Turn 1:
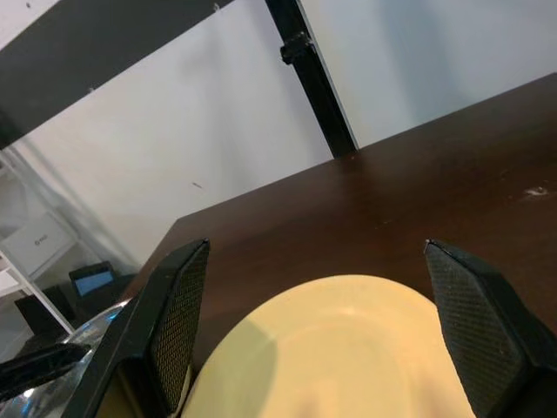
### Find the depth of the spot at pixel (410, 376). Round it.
8 inches

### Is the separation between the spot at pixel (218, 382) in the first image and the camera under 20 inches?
yes

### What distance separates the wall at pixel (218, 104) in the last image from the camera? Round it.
36 inches

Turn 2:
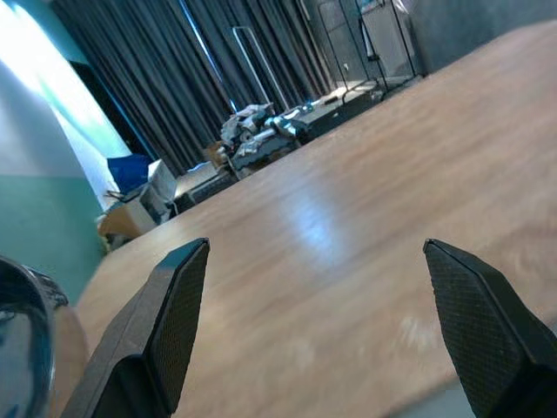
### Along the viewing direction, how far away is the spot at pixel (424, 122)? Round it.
22 inches

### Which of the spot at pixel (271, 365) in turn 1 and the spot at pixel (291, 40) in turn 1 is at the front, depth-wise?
the spot at pixel (271, 365) in turn 1

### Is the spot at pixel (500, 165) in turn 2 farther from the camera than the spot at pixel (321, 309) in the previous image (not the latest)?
yes

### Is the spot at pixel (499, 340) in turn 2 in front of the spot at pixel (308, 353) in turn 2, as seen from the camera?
yes

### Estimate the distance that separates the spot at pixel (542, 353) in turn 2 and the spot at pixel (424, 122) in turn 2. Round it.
21 inches

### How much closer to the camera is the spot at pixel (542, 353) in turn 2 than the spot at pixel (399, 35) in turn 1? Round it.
27 inches

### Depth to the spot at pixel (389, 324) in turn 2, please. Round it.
10 inches

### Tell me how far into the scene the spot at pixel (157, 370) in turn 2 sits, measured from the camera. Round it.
3 inches

